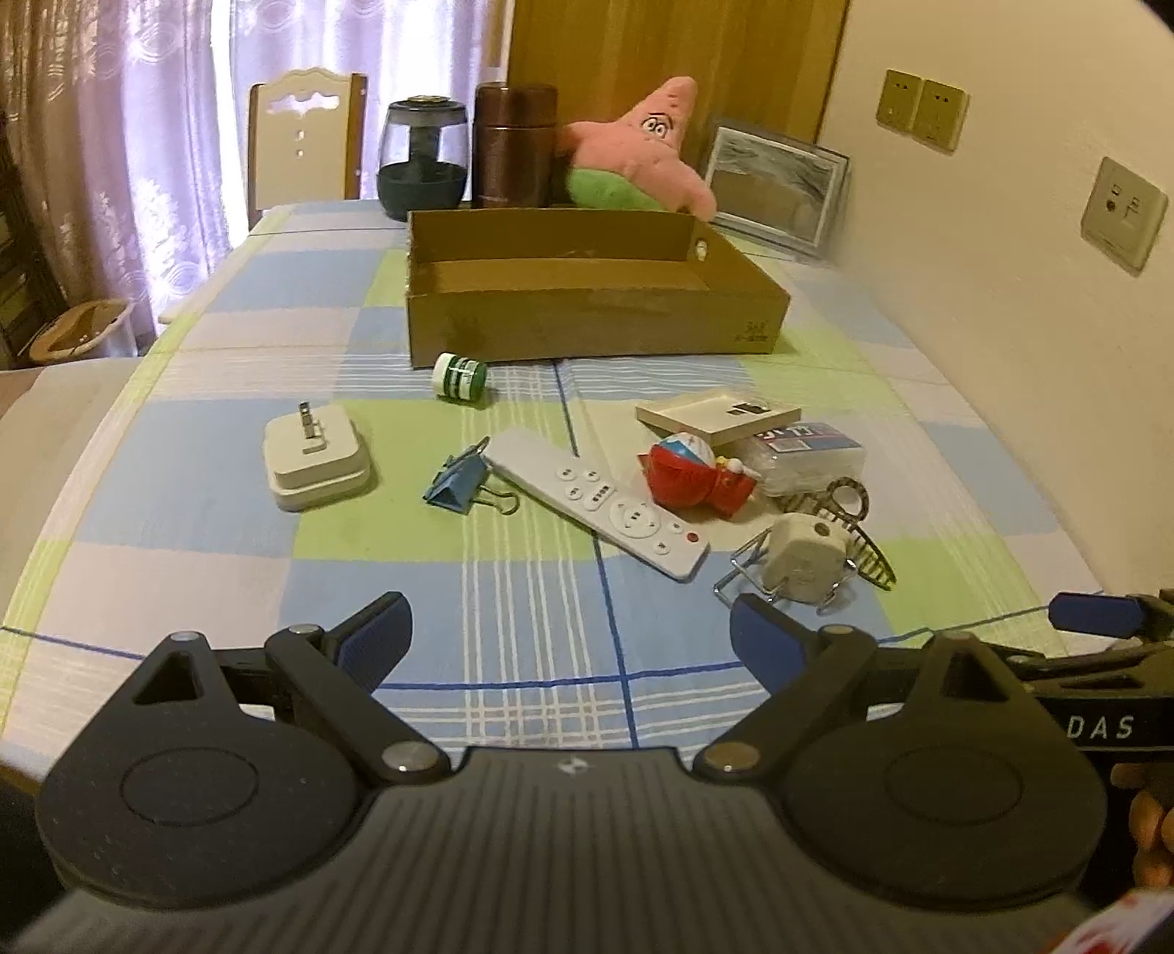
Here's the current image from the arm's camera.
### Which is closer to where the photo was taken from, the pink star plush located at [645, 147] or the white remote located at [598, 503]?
the white remote

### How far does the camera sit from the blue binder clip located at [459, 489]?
31.6 cm

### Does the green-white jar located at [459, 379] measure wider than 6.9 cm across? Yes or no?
no

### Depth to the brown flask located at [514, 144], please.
59.9 cm

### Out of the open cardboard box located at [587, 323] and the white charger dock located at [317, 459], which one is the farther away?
the open cardboard box

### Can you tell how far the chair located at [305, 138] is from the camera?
106.3 cm

